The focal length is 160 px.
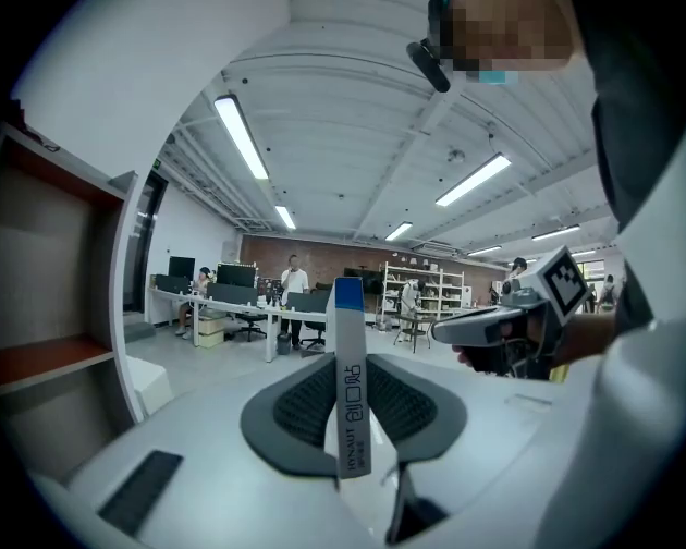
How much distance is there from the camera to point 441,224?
362.4cm

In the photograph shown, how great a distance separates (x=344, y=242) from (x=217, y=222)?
3658mm

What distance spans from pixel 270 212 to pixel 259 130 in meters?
2.666

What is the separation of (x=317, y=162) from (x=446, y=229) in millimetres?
3244

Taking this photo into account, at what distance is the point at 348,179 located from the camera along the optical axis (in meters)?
2.528

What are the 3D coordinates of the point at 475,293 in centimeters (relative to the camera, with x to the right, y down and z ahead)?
(445.8, 64.9, 464.3)

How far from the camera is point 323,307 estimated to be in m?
2.217

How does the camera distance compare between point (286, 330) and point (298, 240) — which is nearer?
point (286, 330)

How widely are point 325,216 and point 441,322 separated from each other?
4.260m

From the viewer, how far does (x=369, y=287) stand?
478.0cm

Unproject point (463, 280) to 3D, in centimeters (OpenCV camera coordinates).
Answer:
(391.4, 19.8, 464.9)

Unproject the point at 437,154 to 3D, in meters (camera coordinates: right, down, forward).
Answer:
(1.197, -1.550, 1.655)

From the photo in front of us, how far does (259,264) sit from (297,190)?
2824mm

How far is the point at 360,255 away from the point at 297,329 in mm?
2916

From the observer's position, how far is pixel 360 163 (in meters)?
2.132

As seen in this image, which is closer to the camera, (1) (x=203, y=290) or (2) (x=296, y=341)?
(1) (x=203, y=290)

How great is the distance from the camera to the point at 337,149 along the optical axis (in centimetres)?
189.6

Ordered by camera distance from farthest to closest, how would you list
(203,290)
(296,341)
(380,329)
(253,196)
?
(380,329)
(253,196)
(296,341)
(203,290)

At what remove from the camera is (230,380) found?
1.434 m

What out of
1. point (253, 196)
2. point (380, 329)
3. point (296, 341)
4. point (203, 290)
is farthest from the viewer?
point (380, 329)

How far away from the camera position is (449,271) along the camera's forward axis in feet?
15.409

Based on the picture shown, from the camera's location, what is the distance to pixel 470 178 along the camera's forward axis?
4.689ft

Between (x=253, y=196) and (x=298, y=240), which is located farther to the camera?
(x=298, y=240)
